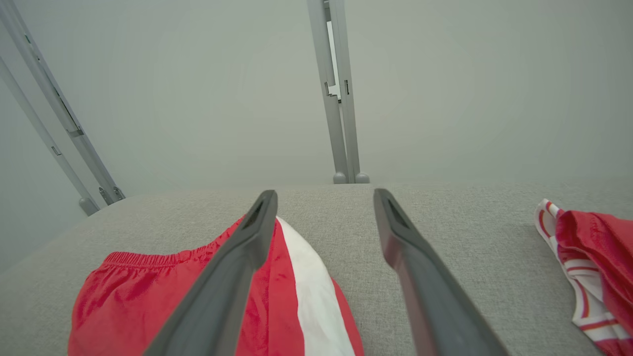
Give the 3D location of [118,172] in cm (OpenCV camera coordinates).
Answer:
(-83.4, -1.9, 100.7)

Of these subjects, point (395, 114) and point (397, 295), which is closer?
point (397, 295)

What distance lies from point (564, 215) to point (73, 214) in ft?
4.508

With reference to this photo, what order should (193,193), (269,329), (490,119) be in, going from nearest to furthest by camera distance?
(269,329)
(193,193)
(490,119)

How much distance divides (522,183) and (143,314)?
1.658ft

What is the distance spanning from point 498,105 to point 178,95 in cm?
89.1

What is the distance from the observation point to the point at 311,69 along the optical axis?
0.633m

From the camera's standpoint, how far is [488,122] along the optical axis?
1.917 feet

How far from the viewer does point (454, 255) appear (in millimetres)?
246

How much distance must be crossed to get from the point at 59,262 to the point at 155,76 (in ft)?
1.968

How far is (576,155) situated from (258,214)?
81.4 centimetres

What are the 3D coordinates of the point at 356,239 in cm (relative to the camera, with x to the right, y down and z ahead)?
(4.8, 7.4, 29.0)

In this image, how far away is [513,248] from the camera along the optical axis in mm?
242

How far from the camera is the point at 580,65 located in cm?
48.6

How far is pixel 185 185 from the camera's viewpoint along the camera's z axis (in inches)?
36.96

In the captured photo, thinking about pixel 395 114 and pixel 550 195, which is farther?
pixel 395 114

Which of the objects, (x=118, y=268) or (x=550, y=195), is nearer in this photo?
(x=118, y=268)

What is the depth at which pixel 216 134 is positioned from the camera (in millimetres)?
799

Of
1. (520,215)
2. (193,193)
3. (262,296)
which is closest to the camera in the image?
(262,296)

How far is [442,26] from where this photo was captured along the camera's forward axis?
1.695 feet

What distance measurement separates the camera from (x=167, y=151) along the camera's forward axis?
884 millimetres

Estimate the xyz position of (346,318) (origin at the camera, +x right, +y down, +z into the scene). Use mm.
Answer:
(22, 104, 178)

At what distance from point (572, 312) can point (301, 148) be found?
2.129ft
